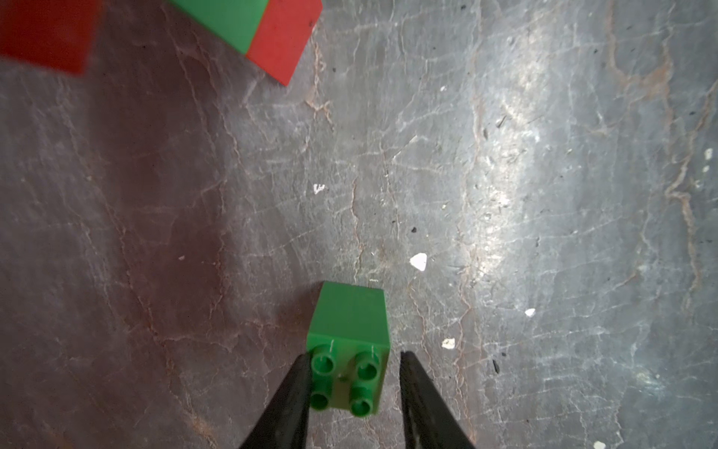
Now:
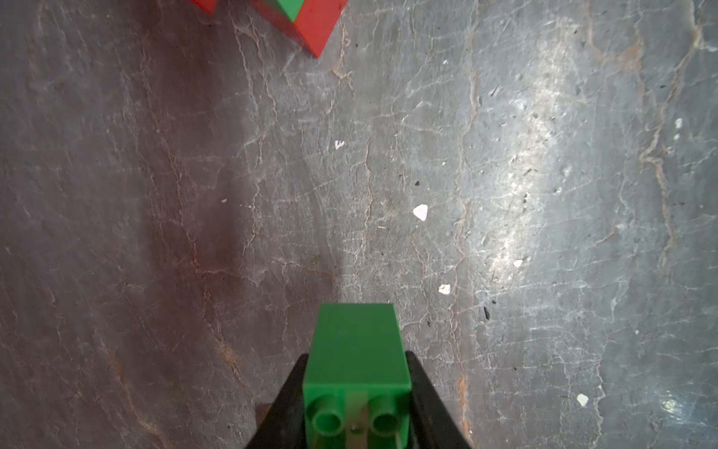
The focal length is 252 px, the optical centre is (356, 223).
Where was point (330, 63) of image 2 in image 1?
[302, 92]
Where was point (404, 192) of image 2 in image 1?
[399, 240]
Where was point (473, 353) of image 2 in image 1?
[481, 408]
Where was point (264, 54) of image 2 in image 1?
[217, 83]
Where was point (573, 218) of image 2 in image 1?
[591, 261]
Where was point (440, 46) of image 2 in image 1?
[436, 70]
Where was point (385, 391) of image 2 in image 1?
moved
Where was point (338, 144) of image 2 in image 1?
[317, 188]
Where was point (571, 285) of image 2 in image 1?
[588, 332]
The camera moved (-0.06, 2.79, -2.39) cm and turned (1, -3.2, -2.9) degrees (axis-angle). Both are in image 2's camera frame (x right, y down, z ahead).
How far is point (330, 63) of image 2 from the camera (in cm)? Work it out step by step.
Same point in image 1: (302, 92)
Lens distortion: small, but non-square pixels can throw off triangulation
Estimated depth ≈ 13.4 cm
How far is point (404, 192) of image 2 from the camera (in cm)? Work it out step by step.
Same point in image 1: (399, 240)
Lens distortion: small
With the camera's turn undone = (399, 240) rotated by (-1, 3.2, 2.9) degrees = (413, 247)
Disparity in y = 247 - 192 = 55 px
Pixels from centre = 247 - 223 = 24 px
Depth = (focal length * move down - pixels from centre * move ahead) / disparity = (252 * 2.79 - 24 * (-2.39)) / 55 = (703.08 - (-57.36)) / 55 = 760.44 / 55 = 13.8 cm
